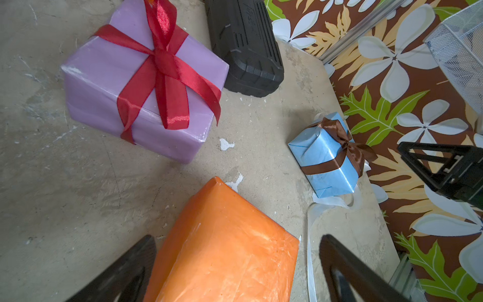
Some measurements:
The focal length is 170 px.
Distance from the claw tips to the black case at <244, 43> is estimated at 31.1 cm.
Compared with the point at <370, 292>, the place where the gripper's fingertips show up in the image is higher.
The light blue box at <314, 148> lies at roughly 33.2 cm from the camera.
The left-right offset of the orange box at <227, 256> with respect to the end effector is 1.2 cm to the left.
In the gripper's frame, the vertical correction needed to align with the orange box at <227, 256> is 6.6 cm down.
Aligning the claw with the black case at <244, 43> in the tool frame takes 0.7 cm to the right and 11.0 cm up.
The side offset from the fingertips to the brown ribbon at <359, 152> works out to 25.6 cm to the right.
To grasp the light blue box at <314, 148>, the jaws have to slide right.
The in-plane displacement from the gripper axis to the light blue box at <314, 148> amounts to 14.5 cm to the right and 6.0 cm down.
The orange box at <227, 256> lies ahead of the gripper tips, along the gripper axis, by 3.6 cm.
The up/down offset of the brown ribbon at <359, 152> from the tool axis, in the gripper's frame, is 8.1 cm down.
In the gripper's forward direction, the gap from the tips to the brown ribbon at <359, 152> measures 25.8 cm.
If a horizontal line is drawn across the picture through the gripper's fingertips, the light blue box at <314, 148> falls above it.
